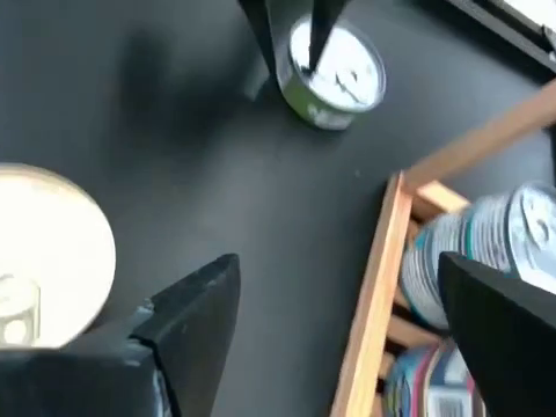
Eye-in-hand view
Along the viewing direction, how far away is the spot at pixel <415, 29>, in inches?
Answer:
15.6 inches
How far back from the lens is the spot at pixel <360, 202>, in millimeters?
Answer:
297 millimeters
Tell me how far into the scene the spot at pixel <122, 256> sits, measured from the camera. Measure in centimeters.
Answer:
22.0 centimeters
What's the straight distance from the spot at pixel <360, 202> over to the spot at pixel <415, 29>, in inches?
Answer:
9.0 inches
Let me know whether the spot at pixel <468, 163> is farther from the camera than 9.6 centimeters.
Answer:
yes
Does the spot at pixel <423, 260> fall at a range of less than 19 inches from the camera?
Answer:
yes
